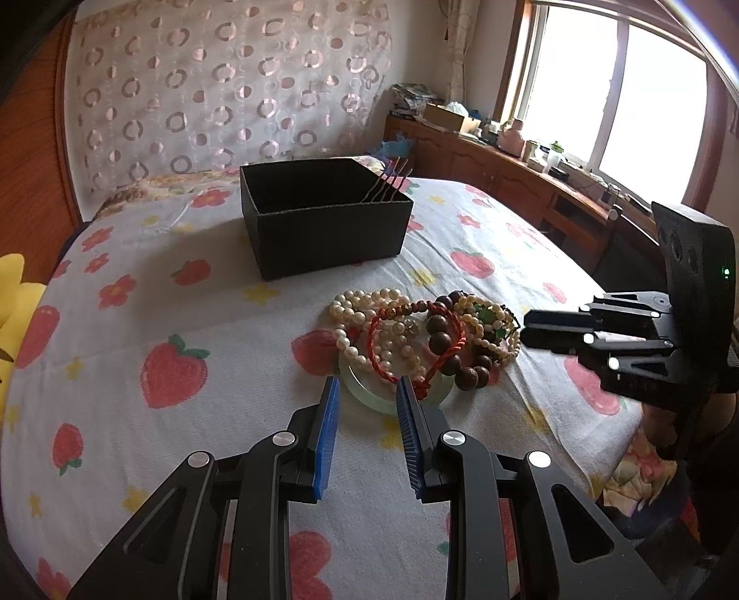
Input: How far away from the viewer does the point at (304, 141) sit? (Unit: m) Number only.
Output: 1.8
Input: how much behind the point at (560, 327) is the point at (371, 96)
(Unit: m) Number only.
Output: 1.6
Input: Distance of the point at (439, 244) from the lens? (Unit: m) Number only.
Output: 0.3
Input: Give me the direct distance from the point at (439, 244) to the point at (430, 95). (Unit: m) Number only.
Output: 2.2
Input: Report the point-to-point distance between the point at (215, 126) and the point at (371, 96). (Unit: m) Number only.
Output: 1.2
